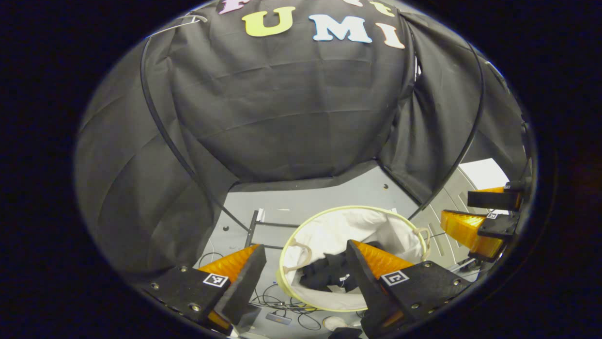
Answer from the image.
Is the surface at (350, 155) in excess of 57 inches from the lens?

no

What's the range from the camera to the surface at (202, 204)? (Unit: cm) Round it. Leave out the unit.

83

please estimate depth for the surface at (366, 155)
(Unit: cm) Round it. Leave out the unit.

104

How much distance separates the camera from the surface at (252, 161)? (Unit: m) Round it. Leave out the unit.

0.97

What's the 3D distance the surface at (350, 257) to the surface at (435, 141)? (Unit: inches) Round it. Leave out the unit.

39

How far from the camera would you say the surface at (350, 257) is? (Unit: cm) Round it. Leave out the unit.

13

